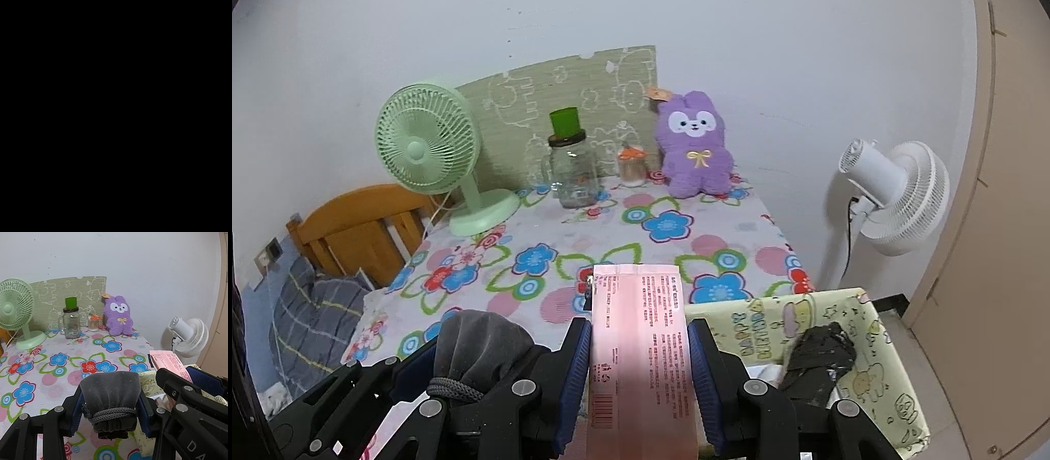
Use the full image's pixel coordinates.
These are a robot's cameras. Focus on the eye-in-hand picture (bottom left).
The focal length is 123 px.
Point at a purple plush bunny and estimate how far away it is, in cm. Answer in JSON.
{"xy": [119, 316], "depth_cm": 57.1}
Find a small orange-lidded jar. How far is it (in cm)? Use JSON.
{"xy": [93, 324], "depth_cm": 60.9}
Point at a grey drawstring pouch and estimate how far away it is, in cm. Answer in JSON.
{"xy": [110, 394], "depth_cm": 8.8}
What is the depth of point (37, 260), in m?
0.405
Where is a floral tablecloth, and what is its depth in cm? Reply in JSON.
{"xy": [37, 366], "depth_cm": 38.7}
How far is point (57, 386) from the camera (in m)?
0.324
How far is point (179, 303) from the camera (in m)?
0.735
